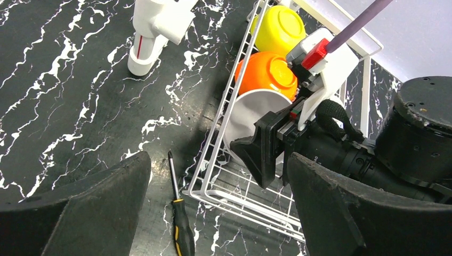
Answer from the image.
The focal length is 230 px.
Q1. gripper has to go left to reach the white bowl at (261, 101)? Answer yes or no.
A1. no

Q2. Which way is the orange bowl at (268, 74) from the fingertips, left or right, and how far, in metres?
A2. right by 0.075 m

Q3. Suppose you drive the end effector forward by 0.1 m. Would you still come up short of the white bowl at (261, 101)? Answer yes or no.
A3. yes

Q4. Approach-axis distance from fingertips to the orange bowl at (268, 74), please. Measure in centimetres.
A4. 21.0 cm

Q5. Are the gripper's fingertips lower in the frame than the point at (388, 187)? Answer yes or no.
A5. no

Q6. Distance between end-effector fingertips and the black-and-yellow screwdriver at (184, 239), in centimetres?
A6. 21.6 cm

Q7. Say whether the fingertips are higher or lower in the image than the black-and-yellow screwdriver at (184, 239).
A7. higher

